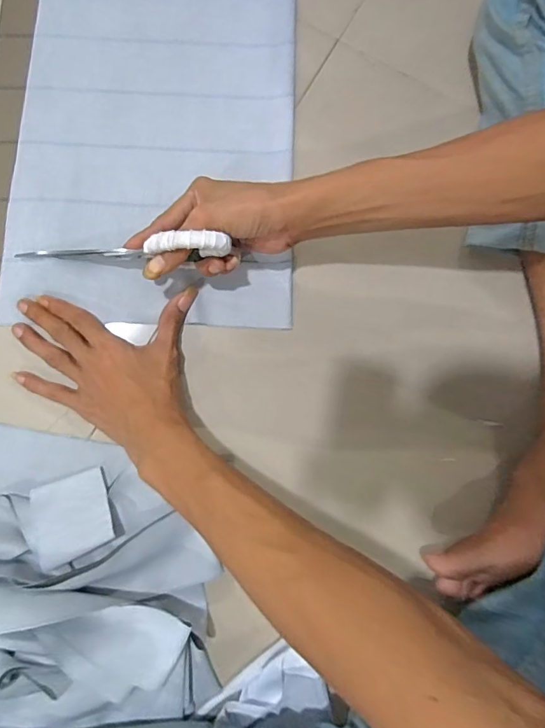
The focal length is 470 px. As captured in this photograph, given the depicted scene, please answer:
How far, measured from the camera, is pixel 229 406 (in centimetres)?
43.1

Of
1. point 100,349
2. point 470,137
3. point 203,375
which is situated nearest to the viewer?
point 470,137

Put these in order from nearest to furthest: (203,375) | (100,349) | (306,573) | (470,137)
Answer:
(306,573), (470,137), (100,349), (203,375)

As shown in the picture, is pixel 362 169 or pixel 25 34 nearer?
pixel 362 169

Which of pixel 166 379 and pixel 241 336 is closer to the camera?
pixel 166 379

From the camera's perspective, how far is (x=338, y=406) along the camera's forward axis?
0.444 meters

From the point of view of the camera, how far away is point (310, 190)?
0.343m

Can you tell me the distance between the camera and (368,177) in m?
0.339

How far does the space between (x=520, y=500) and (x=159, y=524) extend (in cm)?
28.4

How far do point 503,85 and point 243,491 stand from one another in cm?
41.7

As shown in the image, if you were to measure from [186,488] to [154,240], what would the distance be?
7.20 inches

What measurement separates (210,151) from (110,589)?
0.397 meters

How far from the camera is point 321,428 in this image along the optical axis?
17.35 inches

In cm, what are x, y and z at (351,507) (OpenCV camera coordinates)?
(6.1, 11.3, 43.8)

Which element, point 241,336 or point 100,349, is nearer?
point 100,349

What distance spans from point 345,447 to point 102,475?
8.33 inches

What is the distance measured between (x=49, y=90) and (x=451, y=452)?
51.2 centimetres

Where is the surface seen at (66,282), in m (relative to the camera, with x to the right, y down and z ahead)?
(-0.193, -0.077, 0.405)

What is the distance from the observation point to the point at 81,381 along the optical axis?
39.0cm

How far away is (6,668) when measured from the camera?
35.4 centimetres

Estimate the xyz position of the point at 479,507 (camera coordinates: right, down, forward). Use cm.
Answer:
(16.8, 11.2, 45.5)

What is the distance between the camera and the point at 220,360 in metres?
0.431

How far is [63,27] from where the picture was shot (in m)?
0.411
